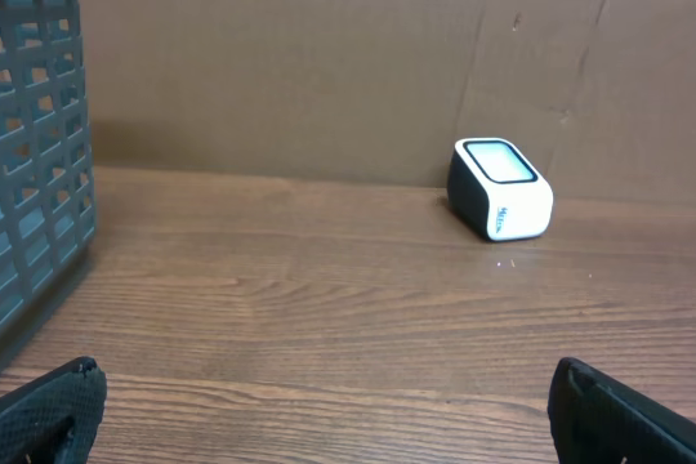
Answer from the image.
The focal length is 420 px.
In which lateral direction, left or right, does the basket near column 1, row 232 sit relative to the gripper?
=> left
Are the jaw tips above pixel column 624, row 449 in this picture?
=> yes
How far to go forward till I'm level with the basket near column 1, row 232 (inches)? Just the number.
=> 7
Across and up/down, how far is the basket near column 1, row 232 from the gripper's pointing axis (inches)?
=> left 8, down 2
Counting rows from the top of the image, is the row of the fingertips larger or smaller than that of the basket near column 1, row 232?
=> larger
